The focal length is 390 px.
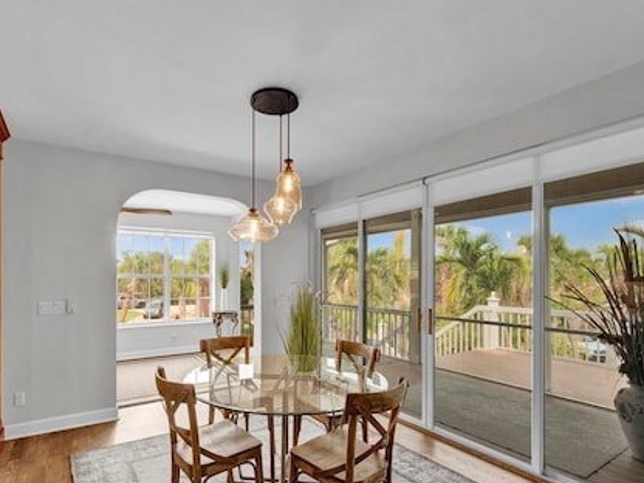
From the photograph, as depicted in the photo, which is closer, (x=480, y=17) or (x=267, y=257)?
(x=480, y=17)

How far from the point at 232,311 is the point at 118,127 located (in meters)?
4.68

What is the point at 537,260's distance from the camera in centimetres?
290

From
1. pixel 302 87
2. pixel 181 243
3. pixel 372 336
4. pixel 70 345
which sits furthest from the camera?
pixel 181 243

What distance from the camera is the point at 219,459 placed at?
1.88 metres

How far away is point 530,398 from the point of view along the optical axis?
2943 millimetres

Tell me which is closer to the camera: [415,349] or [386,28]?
[386,28]

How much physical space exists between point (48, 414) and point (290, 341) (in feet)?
7.77

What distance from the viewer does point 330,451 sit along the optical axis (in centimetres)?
200

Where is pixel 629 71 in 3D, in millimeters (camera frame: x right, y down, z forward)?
(1690, -929, 2493)

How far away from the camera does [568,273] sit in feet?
9.15

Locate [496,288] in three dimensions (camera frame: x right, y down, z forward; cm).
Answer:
(134, 39, 323)

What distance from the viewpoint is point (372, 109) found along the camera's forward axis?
2900mm

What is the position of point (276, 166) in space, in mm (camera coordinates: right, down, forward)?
(-515, -788, 4230)

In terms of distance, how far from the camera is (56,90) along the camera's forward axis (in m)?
2.39

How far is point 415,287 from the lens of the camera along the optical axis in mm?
3828

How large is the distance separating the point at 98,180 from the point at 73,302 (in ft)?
3.85

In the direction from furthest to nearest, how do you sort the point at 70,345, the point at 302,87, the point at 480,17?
1. the point at 70,345
2. the point at 302,87
3. the point at 480,17

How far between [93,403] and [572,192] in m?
4.22

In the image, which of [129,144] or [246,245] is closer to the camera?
[129,144]

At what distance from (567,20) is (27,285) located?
4050mm

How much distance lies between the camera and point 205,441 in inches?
80.2

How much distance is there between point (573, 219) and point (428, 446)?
2004 millimetres
